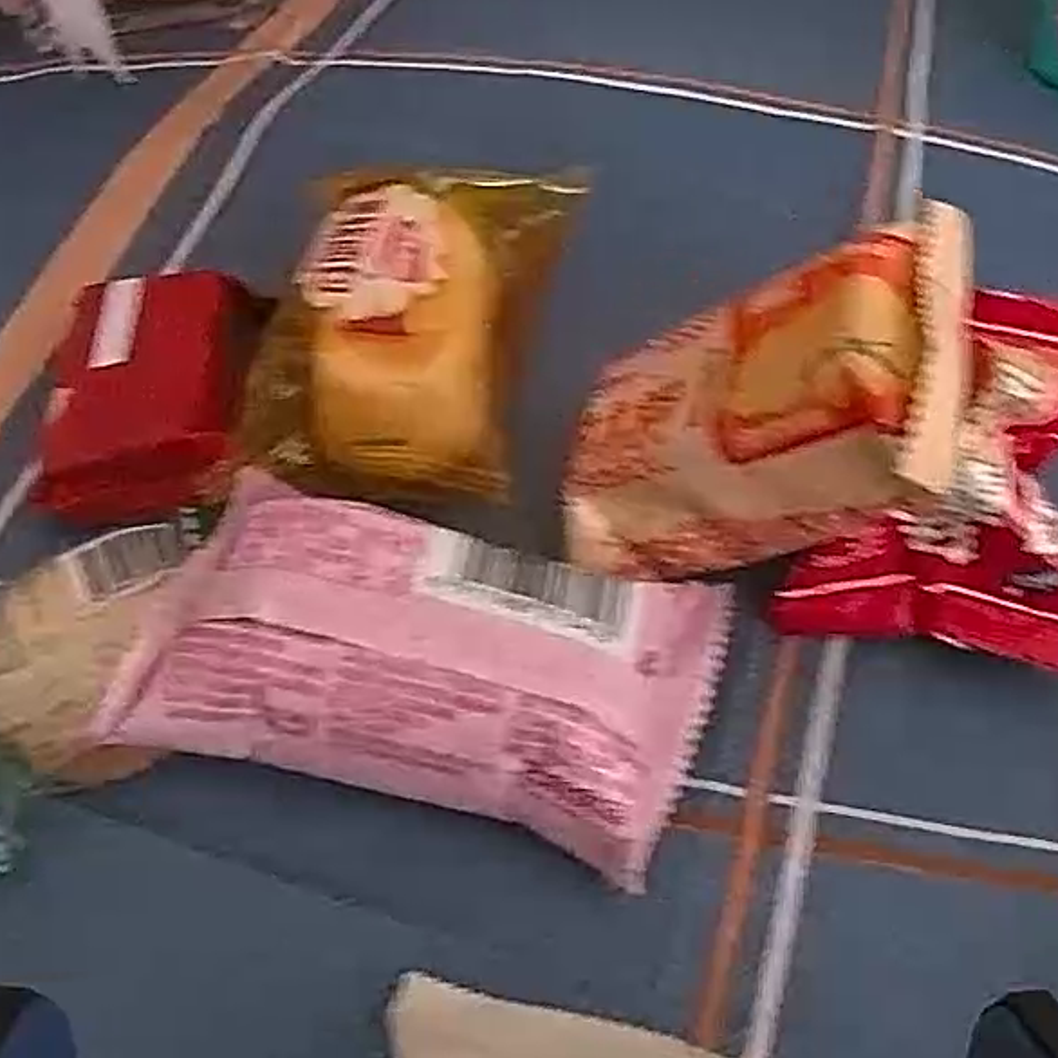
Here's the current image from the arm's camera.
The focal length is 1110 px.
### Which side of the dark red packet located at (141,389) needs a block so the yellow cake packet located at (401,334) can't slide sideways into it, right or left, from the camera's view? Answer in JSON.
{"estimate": "right"}

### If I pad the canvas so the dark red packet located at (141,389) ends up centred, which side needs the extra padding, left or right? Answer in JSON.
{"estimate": "left"}

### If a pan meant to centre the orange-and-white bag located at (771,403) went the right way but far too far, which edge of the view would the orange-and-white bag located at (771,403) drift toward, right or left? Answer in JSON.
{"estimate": "left"}

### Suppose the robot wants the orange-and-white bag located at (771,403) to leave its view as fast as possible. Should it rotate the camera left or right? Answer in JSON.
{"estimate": "left"}

